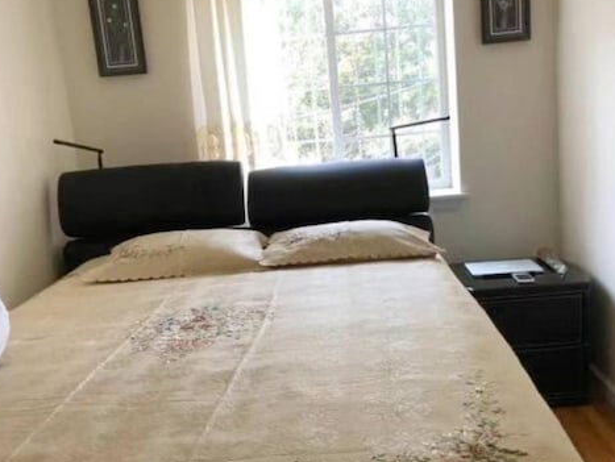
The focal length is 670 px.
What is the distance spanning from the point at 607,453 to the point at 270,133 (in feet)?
6.39

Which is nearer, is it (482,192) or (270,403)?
(270,403)

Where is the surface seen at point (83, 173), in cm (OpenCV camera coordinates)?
(-102, -26, 310)

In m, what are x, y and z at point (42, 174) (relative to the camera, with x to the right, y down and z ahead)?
(-1.21, -0.26, 3.10)

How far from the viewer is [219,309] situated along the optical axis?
2.19 m

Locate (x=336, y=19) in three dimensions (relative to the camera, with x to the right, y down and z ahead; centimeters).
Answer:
(14, -103, 328)

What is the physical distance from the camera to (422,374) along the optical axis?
1496 mm

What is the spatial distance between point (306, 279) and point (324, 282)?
0.09 metres

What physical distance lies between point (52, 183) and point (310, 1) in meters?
1.50

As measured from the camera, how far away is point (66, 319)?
2.23m

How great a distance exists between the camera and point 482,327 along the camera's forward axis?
1.78 m

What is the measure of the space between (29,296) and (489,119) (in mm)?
2215

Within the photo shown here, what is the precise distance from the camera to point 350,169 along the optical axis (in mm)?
3039

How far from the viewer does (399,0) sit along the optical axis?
3.25 m

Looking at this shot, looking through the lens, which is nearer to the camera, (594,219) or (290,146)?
(594,219)

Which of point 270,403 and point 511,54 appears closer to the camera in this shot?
point 270,403

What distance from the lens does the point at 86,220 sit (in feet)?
10.0

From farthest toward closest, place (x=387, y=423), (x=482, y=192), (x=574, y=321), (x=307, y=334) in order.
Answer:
(x=482, y=192) → (x=574, y=321) → (x=307, y=334) → (x=387, y=423)

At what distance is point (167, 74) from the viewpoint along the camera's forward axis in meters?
3.24

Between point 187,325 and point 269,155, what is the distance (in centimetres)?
132

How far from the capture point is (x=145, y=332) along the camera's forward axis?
6.64ft

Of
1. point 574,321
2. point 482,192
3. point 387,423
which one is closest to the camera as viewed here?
point 387,423

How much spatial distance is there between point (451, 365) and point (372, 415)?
298 mm
